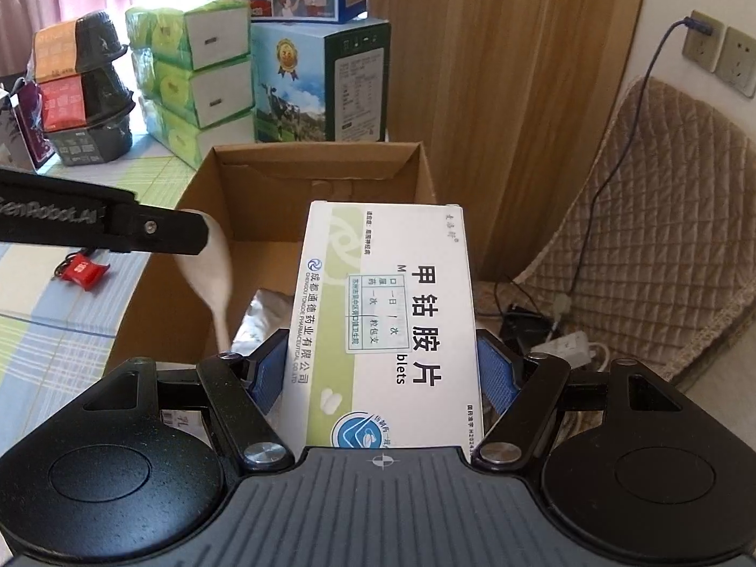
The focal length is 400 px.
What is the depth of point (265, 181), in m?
0.395
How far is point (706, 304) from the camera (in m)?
0.389
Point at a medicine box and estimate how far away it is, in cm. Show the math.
Position in the image: (381, 366)
Endpoints: (290, 327), (474, 330)
Size in the image = √((474 − 290)² + (330 − 327)²) = 184 px
Real size ≈ 6.2 cm
Distance from the camera = focal length × real size / size in the image = 400 × 6.2 / 184 = 13.5 cm
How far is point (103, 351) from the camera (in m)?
0.329
